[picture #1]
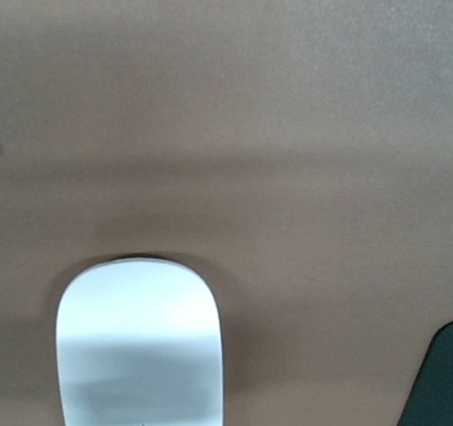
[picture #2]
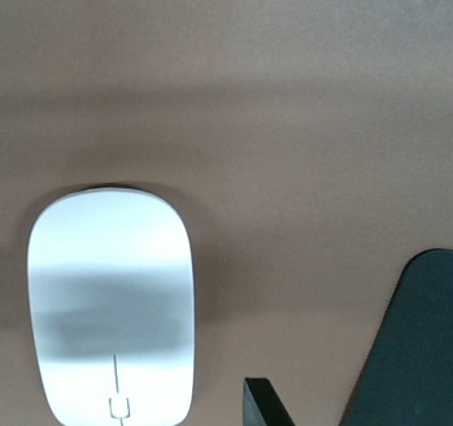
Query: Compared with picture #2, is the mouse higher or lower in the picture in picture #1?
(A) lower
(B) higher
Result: (A) lower
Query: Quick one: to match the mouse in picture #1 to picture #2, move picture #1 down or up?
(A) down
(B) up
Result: (B) up
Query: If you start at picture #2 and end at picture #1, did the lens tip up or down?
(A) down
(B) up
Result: (B) up
